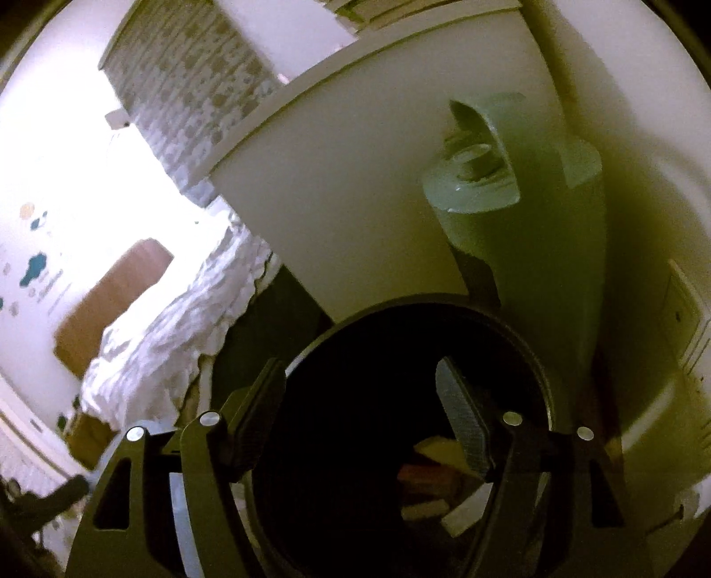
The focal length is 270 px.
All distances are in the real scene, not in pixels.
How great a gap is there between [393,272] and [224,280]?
1.841ft

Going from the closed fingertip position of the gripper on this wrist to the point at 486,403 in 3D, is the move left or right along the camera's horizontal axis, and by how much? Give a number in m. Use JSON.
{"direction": "right", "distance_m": 0.041}

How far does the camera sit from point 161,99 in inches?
49.54

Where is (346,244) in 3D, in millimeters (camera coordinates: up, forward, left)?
(91, 485, 22)

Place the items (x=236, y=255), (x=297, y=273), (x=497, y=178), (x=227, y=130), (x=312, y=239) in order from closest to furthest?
1. (x=497, y=178)
2. (x=312, y=239)
3. (x=297, y=273)
4. (x=236, y=255)
5. (x=227, y=130)

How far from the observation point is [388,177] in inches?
15.04

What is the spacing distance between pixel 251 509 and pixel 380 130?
1.541 ft

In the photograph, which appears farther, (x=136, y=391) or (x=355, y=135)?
(x=136, y=391)

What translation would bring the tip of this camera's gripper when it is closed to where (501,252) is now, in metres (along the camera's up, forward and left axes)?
(0.070, 0.064, -0.110)

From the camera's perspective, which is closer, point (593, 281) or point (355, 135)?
point (593, 281)

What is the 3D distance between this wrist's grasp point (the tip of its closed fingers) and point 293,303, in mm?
817

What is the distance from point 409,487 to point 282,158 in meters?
0.54

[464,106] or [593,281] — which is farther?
[464,106]

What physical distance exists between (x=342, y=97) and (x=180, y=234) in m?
2.60

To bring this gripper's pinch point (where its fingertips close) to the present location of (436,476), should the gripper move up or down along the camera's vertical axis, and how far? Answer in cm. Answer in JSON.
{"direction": "down", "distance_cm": 23.0}

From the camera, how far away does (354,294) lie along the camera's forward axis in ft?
1.88

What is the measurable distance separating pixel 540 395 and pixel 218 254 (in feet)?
5.44

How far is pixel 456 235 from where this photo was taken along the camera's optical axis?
0.724 feet

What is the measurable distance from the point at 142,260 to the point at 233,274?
2194 millimetres

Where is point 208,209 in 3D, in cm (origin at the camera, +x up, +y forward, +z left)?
(70.6, 194.3, 123.5)

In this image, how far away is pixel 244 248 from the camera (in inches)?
35.35

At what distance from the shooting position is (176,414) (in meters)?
0.50

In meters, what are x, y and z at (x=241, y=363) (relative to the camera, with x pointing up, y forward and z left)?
(-0.183, 0.686, 0.319)

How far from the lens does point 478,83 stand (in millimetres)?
256

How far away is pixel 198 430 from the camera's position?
6.2 cm

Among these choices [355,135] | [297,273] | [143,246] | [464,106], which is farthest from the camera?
[143,246]

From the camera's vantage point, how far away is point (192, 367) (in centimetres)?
58.8
